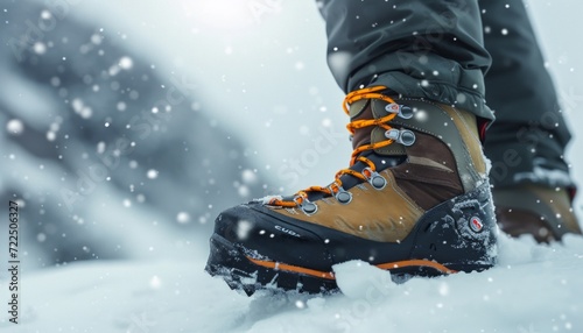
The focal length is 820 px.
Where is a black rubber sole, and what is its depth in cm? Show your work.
Position in the image: (289, 278)
Opposite edges: (205, 269), (490, 267)
Apparent span = sqrt((490 - 205)**2 + (269 - 267)**2) = 285 px
Real span ~ 29.4 cm
Distance = focal length * real span / apparent span = 820 * 29.4 / 285 = 84.6 cm
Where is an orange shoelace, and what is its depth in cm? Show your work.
Position in the image: (355, 153)
Opposite edges: (294, 206), (388, 97)
Apparent span = sqrt((388 - 294)**2 + (206 - 97)**2) = 144 px
Real span ~ 16.2 cm
Distance = focal length * real span / apparent span = 820 * 16.2 / 144 = 92.2 cm
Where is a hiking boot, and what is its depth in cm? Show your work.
Position in the image: (372, 205)
Opposite edges: (206, 270), (482, 161)
Apparent span = sqrt((482 - 206)**2 + (270 - 161)**2) = 297 px
Real span ~ 32.5 cm
Distance = focal length * real span / apparent span = 820 * 32.5 / 297 = 89.7 cm
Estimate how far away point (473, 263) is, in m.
0.899
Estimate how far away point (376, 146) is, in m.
0.930
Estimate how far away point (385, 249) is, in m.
0.873
